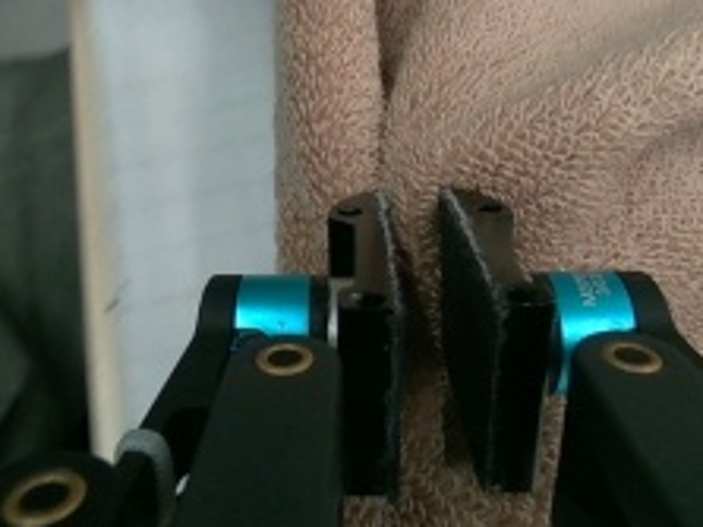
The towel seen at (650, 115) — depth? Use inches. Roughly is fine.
around 5 inches
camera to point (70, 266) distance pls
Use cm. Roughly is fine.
around 34 centimeters
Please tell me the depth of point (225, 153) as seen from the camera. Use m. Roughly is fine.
around 0.26 meters
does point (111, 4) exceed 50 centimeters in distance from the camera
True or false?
false
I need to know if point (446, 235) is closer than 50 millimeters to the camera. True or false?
false
